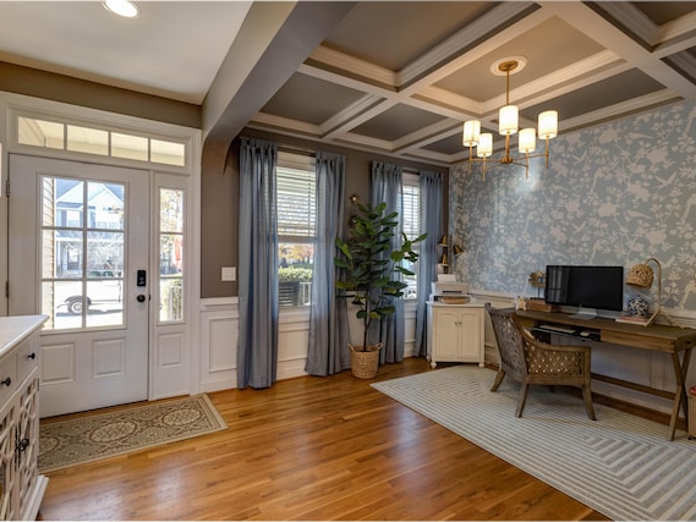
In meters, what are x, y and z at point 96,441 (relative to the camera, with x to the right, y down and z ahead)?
(-1.75, 1.26, 2.52)

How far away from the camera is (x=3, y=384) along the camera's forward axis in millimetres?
1365

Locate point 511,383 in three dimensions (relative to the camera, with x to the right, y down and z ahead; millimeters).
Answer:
(1713, 1279, 3813)

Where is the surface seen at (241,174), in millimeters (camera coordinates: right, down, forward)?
(-1040, -848, 3550)

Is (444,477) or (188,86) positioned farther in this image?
(188,86)

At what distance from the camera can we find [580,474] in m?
2.21

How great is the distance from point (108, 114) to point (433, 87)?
2699mm

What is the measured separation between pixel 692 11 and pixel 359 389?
3625mm

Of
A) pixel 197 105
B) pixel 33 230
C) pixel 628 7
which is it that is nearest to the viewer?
pixel 628 7

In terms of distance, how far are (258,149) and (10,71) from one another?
1.89m

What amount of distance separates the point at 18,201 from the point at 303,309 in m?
2.58

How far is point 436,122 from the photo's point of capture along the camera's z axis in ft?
12.3

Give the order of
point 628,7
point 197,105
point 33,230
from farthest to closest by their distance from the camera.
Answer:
point 197,105 → point 33,230 → point 628,7

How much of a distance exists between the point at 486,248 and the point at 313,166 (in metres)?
2.39

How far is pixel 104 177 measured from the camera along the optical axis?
9.89ft

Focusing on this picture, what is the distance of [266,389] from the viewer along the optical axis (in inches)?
142

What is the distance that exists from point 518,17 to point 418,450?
107 inches

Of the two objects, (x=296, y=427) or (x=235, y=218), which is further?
(x=235, y=218)

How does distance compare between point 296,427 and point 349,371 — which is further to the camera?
point 349,371

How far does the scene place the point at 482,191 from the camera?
4.66 meters

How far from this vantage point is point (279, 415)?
3030 mm

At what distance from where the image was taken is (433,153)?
15.5ft

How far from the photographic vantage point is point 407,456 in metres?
2.42
